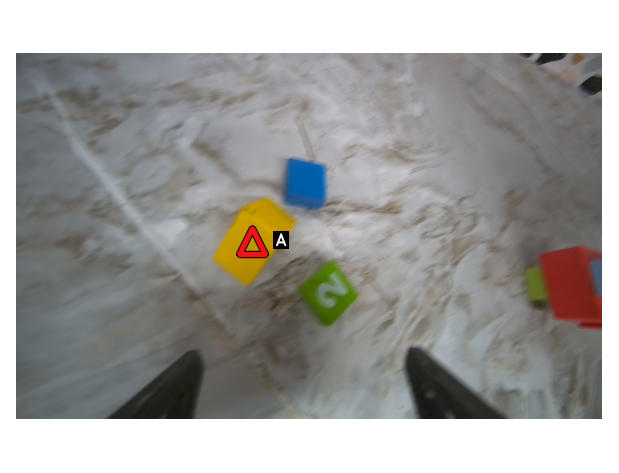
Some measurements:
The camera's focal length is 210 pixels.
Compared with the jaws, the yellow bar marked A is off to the left.
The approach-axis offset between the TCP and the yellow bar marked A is 5.2 centimeters.
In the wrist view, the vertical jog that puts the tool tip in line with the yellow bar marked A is 3.3 centimeters up.
